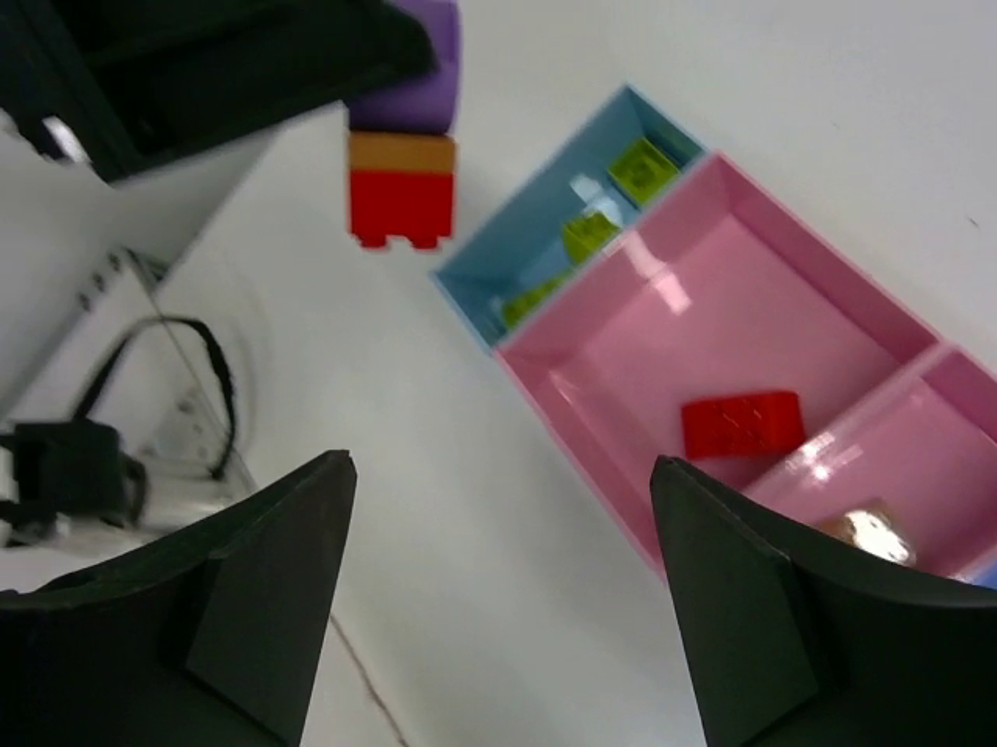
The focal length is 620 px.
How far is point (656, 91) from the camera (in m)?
0.430
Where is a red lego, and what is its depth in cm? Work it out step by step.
Position in the image: (759, 424)
Endpoints: (685, 431), (801, 420)
Apparent size = √((801 - 685)² + (431 - 420)²) = 117 px
Physical size ≈ 5.9 cm
Depth = focal length · physical size / apparent size = 620 · 5.9 / 117 = 31.3 cm
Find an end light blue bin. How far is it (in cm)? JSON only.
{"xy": [517, 252], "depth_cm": 41.9}
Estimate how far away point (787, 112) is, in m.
0.387
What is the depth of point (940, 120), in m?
0.348
